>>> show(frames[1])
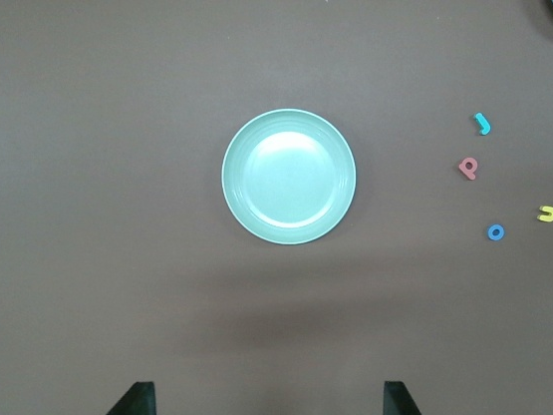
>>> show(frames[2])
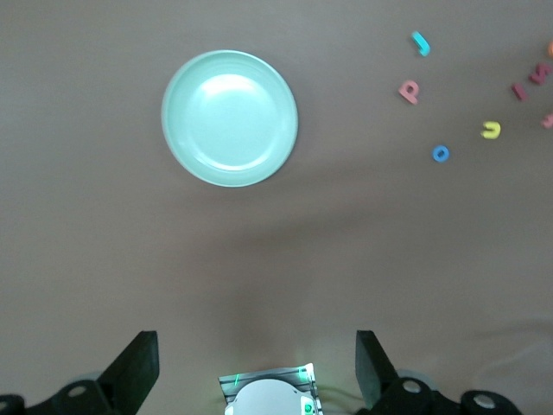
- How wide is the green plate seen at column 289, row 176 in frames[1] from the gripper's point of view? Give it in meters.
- About 0.198 m
